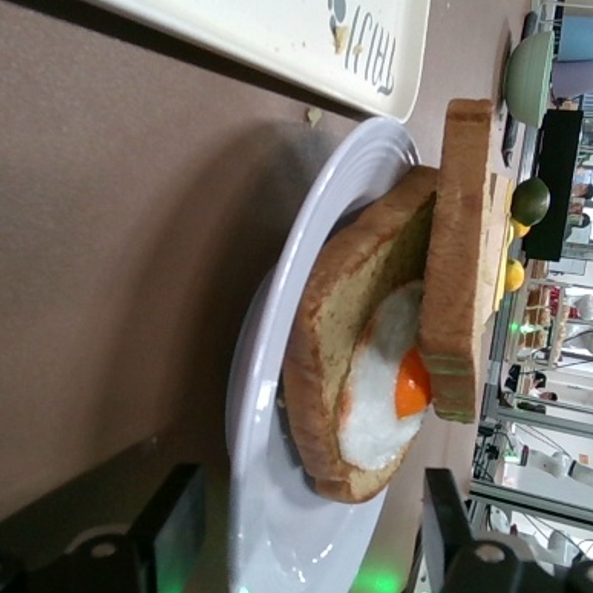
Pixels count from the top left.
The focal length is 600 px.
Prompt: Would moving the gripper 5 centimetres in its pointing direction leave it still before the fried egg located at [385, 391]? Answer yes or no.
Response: Yes.

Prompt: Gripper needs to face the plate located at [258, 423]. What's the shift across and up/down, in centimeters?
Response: 1.4 centimetres to the left and 2.7 centimetres up in the gripper frame.

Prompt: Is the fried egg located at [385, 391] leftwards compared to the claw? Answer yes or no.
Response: No.

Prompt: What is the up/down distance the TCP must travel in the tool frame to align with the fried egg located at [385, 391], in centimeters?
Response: It's 1.2 centimetres up.

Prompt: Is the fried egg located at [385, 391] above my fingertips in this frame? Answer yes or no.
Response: Yes.

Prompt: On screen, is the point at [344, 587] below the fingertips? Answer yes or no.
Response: Yes.

